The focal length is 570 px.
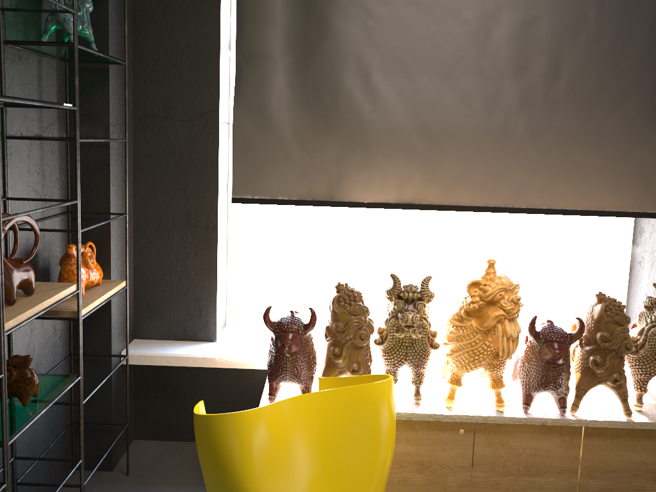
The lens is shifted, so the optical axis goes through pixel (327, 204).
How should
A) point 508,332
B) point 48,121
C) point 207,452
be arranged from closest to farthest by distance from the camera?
point 207,452, point 508,332, point 48,121

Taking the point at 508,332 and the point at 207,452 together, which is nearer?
the point at 207,452

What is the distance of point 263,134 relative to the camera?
9.37 feet

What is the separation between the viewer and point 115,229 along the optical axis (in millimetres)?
2682

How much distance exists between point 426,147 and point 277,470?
1.75 metres

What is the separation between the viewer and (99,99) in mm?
2556

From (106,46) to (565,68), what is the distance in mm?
2188

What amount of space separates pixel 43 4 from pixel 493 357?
2325 mm

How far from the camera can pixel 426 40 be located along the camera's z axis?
2802 mm

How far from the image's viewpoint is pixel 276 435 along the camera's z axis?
1.61 meters

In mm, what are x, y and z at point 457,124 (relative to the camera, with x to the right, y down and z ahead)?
(648, -403, 2842)

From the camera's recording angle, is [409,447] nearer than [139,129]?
Yes

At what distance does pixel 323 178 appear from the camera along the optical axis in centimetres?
290

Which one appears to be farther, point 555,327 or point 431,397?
point 431,397

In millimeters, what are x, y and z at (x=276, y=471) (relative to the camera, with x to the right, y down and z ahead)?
(-144, 746, 1587)

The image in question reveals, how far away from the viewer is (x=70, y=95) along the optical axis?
256cm

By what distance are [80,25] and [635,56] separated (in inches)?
101

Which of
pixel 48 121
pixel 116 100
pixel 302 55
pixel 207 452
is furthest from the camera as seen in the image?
pixel 302 55

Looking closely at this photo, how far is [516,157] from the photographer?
286cm

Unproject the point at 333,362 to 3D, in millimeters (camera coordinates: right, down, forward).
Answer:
(23, 654, 2344)

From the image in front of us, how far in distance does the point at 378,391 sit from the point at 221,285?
4.98ft

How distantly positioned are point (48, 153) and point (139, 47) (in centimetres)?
75

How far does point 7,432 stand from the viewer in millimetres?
1664
